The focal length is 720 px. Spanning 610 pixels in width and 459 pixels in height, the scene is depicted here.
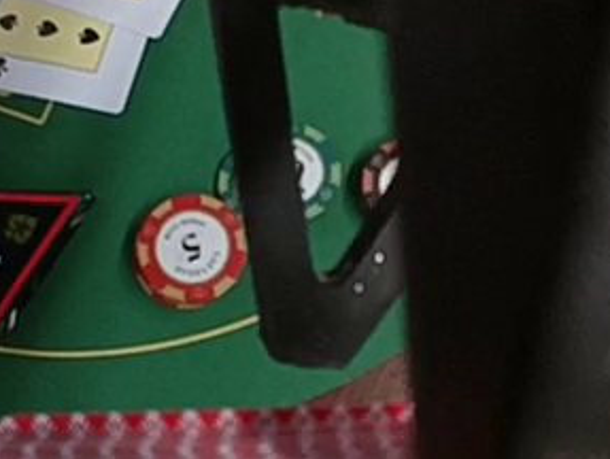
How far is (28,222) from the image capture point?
257mm

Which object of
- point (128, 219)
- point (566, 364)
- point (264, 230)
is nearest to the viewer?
point (566, 364)

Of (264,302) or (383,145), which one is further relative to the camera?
(383,145)

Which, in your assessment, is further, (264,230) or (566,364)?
(264,230)

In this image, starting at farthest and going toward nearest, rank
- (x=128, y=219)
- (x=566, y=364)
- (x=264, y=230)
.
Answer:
(x=128, y=219) → (x=264, y=230) → (x=566, y=364)

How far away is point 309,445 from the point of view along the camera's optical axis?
66mm

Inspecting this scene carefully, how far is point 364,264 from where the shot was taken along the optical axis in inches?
4.71

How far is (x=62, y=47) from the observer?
0.28 metres

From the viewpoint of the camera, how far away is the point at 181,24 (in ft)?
0.95

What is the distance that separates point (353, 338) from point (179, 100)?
0.611 feet

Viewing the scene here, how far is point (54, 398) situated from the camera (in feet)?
0.83

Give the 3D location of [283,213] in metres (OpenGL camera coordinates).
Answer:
(-0.003, 0.003, -0.115)

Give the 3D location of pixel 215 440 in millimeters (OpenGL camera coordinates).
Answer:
(-9, -20, -66)

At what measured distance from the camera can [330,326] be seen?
0.12 meters

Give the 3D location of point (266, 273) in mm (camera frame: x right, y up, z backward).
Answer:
(-6, -7, -115)

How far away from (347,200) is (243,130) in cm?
17.0

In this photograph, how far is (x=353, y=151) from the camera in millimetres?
284

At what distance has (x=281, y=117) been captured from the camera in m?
0.11

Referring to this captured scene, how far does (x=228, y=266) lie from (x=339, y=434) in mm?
192

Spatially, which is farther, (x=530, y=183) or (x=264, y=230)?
(x=264, y=230)

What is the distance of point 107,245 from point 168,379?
0.06 meters

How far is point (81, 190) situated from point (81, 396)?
0.263 feet

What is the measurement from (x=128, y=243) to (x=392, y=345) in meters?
0.11
